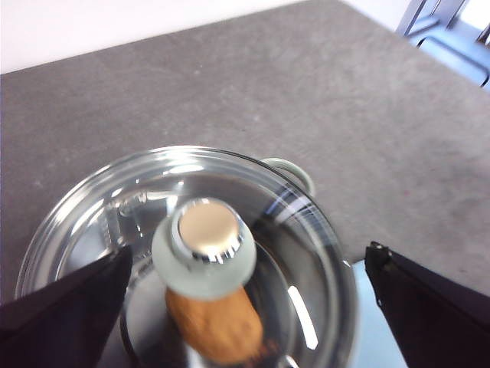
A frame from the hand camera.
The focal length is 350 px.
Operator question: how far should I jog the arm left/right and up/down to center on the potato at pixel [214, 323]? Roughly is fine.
0.03 m left, 0.13 m down
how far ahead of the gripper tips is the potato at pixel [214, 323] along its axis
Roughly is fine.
0.11 m
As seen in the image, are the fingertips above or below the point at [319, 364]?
above
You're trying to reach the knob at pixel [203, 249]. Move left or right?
left
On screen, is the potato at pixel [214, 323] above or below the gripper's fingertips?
below
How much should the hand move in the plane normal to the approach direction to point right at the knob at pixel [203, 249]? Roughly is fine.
0.03 m left, 0.04 m down
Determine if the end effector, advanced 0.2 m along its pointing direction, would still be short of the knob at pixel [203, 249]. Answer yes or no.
no
